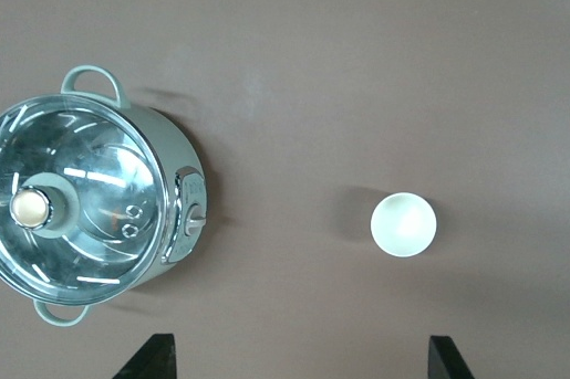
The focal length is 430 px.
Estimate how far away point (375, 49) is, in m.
0.573
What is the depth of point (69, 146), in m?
0.526
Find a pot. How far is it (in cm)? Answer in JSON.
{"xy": [90, 192], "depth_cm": 53.4}
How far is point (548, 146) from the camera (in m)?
0.570
